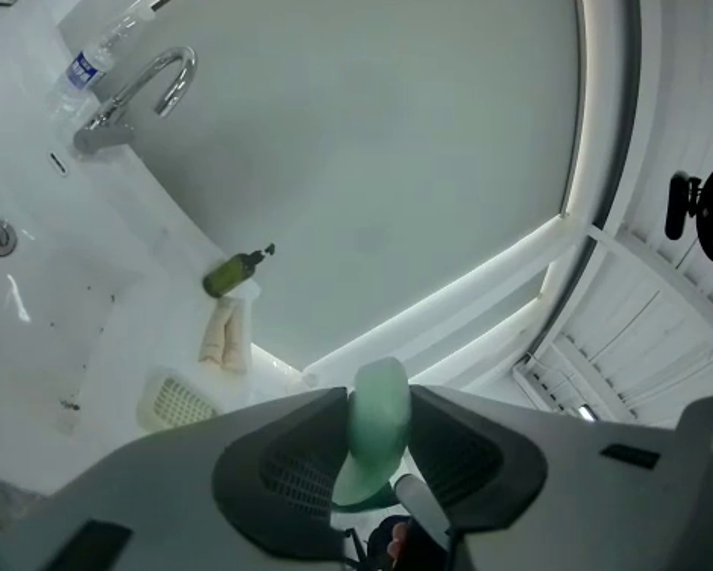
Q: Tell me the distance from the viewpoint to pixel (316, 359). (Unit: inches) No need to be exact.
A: ~52in
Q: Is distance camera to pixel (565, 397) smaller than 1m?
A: No
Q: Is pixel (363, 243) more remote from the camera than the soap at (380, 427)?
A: Yes
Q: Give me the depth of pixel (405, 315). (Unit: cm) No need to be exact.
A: ~128cm
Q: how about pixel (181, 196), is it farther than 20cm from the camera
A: Yes
